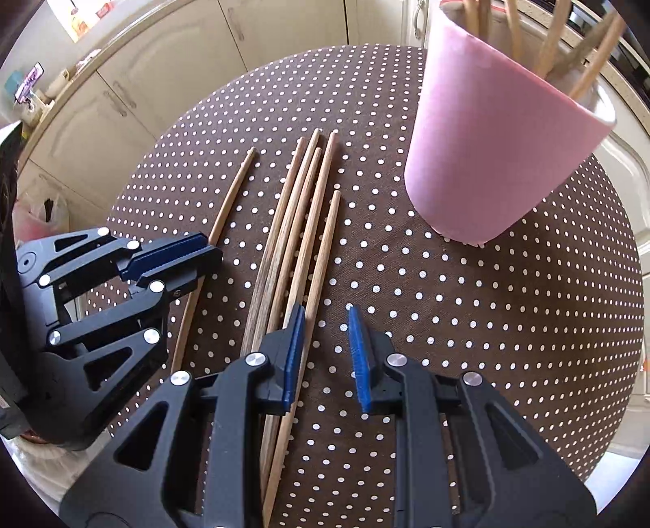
How far is point x=241, y=249 away from point x=440, y=364? In centimetres, please.
13.9 cm.
Which of point x=181, y=61 and point x=440, y=364 is at the greater distance from the camera?
Point x=181, y=61.
Estimate how far from the lens point x=241, y=249 is. In centimetres, please.
15.4 cm.
Pick the farther one: point x=436, y=232 or point x=415, y=50.
Point x=415, y=50.
Quick one: depth of point x=305, y=293? In centimetres, please.
14.2 cm.
From point x=305, y=293, how far is point x=525, y=321? In centimetres, please.
14.4 cm.
How far does the camera sit from point x=525, y=321? In centimetres, please.
11.8 cm.
Point x=181, y=61 is how far from point x=415, y=50? In centimetres, please.
68.1 cm.
